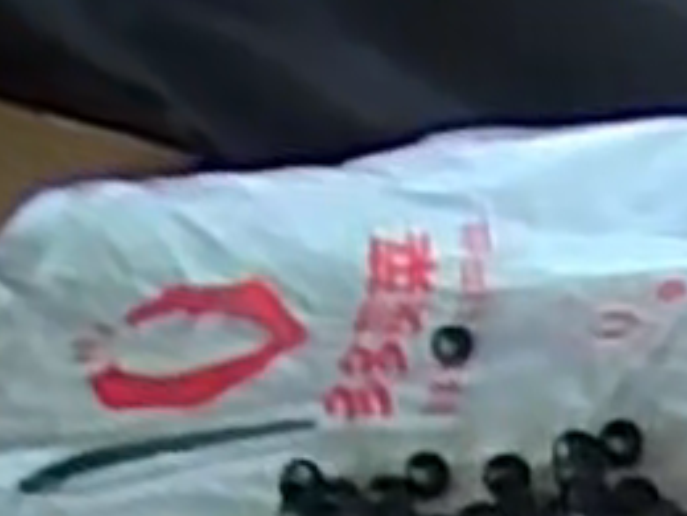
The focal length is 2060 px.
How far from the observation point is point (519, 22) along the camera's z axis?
0.842 meters

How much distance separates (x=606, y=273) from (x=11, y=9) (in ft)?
1.347

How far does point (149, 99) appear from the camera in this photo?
3.355ft

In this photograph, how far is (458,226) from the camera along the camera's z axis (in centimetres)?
81.0

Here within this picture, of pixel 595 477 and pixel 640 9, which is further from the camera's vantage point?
pixel 640 9

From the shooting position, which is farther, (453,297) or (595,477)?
(453,297)

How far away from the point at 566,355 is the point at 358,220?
113 millimetres

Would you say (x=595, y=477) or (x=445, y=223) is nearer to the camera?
(x=595, y=477)

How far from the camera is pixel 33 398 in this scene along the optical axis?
0.777 meters

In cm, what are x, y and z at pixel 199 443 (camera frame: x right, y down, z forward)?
(-5.0, 6.5, 72.5)

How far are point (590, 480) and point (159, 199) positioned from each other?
11.21 inches

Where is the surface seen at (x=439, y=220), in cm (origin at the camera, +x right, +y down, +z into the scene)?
(3.8, -1.5, 81.3)

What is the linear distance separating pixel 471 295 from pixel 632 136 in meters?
0.087

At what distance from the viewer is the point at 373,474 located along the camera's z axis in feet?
2.214

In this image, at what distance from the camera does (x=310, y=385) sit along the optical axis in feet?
2.473

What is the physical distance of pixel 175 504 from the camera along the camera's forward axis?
27.49 inches

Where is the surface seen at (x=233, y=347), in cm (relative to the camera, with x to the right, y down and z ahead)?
(-4.2, 3.5, 79.2)

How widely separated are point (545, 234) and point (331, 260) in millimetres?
89

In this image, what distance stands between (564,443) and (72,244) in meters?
0.286

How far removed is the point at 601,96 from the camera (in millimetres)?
803

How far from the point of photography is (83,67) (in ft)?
3.419
